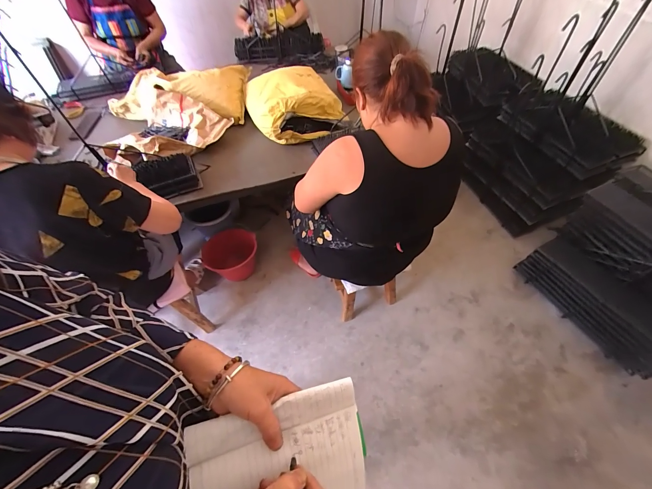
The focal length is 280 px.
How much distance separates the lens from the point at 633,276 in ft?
3.838

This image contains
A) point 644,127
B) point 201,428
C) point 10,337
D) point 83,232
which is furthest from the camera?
point 644,127

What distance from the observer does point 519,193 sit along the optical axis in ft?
5.262

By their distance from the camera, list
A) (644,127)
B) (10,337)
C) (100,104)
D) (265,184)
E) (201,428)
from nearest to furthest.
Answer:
1. (10,337)
2. (201,428)
3. (265,184)
4. (644,127)
5. (100,104)

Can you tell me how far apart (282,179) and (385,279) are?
2.114 feet

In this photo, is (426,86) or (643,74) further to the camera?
(643,74)

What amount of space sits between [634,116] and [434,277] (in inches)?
54.55

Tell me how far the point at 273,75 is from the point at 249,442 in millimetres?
1697

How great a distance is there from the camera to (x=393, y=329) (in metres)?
1.399

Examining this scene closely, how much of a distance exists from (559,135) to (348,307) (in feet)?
4.385

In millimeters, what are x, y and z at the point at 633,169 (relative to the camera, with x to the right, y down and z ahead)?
(1517, -371, 1387)

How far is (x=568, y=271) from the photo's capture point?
1.340 metres

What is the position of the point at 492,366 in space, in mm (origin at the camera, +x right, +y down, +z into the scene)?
(742, 543, 1255)

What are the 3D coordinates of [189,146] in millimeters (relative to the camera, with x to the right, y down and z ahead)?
(-639, -461, 1316)

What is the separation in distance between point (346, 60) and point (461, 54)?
3.288ft

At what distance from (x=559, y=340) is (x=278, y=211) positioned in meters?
1.708

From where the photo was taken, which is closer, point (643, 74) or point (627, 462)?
point (627, 462)

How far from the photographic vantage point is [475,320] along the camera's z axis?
1436 mm

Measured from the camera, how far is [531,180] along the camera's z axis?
5.006 feet

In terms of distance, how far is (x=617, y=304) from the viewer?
1241 millimetres

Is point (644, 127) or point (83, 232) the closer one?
point (83, 232)

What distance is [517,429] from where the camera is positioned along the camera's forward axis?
45.13 inches

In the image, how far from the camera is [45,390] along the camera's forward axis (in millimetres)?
195
